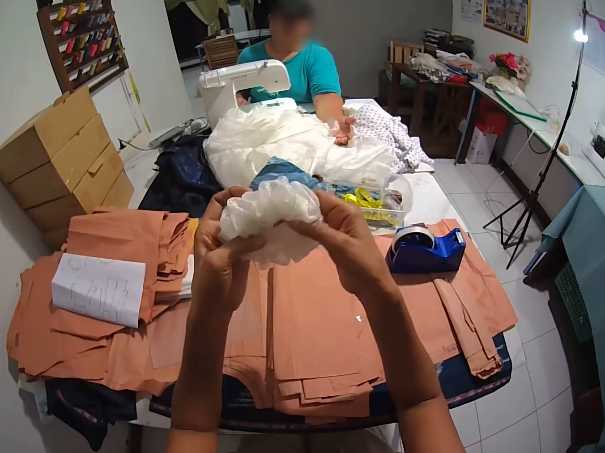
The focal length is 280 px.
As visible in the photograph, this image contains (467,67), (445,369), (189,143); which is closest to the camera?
(445,369)

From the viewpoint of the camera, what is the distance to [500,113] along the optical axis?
1588 millimetres

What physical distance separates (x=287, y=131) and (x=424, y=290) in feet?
1.74

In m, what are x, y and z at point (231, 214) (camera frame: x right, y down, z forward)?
(-0.066, -0.011, 0.251)

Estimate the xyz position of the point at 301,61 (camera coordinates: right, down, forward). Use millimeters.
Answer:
(10, -714, 1033)

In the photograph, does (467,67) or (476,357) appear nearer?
(476,357)

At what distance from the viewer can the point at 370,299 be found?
278 mm

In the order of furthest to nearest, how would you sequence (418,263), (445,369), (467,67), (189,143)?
1. (467,67)
2. (189,143)
3. (418,263)
4. (445,369)

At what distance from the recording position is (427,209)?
0.67 m

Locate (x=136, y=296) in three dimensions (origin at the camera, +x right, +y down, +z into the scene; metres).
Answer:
(-0.318, 0.133, 0.446)

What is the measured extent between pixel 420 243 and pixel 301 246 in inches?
12.64

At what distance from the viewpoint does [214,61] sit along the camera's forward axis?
2.95 m

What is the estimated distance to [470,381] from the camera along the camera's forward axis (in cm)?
36.6

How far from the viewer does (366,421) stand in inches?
14.14

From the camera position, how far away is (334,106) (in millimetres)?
970

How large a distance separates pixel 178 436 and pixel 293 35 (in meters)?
1.28

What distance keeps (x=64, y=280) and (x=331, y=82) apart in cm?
112.9

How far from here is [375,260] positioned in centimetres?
25.6

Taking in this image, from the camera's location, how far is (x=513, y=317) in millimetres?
435

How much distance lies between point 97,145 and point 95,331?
0.51 meters

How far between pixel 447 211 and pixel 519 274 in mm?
1290

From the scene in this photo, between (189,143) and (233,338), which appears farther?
(189,143)

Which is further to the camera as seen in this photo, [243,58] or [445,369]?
[243,58]
